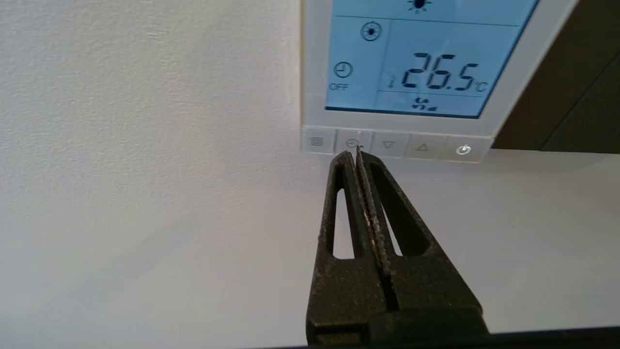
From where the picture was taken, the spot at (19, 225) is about 21cm away.
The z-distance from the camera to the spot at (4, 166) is 18cm.
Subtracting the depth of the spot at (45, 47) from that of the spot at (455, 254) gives 10cm.
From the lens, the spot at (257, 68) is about 14cm away.
